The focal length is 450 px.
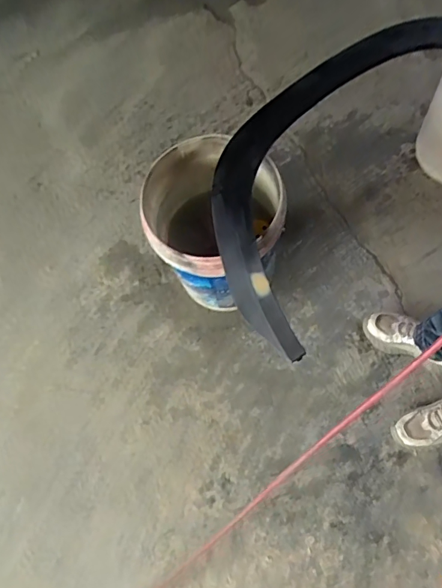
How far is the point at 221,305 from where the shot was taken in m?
1.188

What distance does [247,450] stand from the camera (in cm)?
109.5

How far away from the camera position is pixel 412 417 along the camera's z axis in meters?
1.033

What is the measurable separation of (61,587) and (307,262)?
1.037 metres

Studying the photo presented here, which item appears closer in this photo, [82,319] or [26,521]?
[26,521]

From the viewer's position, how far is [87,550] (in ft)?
3.416

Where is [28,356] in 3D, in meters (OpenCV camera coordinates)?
(-0.529, 0.178, 1.246)

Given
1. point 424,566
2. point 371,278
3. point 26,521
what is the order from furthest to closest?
point 371,278
point 26,521
point 424,566

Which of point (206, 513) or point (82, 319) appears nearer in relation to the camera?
point (206, 513)

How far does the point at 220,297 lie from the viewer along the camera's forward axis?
1136mm

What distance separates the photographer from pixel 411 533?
991 millimetres

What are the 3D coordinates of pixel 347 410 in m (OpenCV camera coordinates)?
(0.330, 0.306, 1.120)

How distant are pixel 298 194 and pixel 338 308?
0.388 metres

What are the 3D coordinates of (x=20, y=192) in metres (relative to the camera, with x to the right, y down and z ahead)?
(-0.610, -0.302, 1.437)

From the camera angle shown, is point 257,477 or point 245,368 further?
point 245,368

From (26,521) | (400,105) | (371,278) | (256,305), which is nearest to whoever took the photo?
(256,305)

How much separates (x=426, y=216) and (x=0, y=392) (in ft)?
4.196

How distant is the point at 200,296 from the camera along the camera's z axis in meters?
1.182

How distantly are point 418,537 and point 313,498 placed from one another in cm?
26.3

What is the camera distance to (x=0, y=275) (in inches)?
51.96

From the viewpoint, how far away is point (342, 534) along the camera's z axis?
0.997m

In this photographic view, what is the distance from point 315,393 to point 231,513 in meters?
0.370

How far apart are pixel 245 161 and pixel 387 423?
71.9cm
